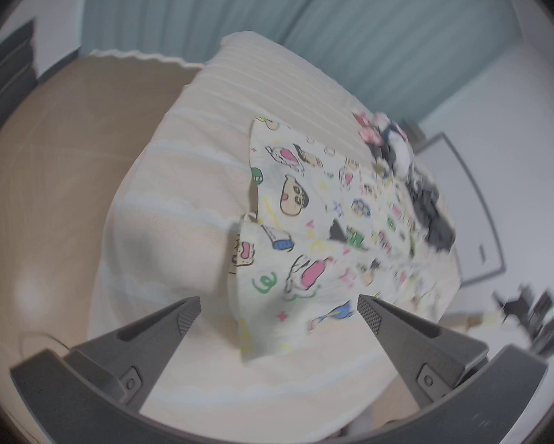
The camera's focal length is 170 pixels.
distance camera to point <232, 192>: 18 cm
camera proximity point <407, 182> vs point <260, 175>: Point <260, 175>
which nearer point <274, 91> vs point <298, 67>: Point <274, 91>
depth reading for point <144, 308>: 10 cm
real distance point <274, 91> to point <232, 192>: 33 cm
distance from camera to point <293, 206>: 18 cm
